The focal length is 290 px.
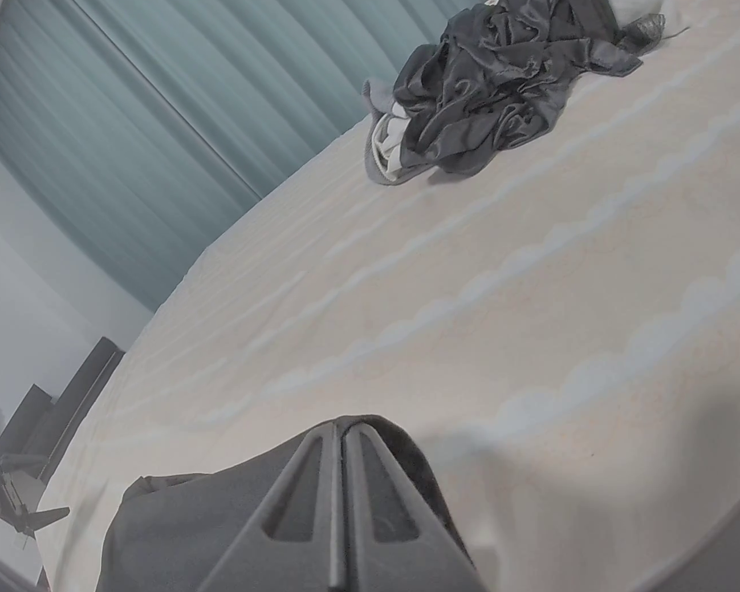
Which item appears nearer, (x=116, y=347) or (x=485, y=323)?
(x=485, y=323)

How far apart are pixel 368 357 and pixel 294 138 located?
4.928ft

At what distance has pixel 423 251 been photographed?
0.729ft

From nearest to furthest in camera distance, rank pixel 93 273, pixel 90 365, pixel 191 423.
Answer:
pixel 191 423, pixel 90 365, pixel 93 273

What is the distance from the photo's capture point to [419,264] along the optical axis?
21.4 centimetres

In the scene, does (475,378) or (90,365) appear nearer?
(475,378)

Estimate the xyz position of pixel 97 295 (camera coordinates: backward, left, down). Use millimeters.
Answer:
(-1828, 2222, 35)

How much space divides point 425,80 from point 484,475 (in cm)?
30.8

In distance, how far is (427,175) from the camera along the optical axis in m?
0.309

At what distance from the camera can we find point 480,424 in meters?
0.117

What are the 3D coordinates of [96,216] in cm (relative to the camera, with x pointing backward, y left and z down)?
(-158.0, 200.4, -56.4)

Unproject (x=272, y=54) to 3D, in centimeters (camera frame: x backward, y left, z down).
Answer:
(-107.9, 43.0, -113.3)

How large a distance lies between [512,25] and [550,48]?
0.151ft

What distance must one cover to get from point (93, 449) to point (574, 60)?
1002mm

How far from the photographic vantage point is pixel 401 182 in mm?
338

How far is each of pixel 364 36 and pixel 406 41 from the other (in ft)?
0.633

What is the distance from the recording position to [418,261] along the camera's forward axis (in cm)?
21.8

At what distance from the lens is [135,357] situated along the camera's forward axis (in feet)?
2.382

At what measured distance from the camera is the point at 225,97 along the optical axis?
47.08 inches

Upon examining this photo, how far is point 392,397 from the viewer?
15.2 cm

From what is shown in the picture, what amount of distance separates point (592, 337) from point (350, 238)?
0.830 ft

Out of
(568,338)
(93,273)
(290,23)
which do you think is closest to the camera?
(568,338)

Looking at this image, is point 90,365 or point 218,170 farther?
point 90,365
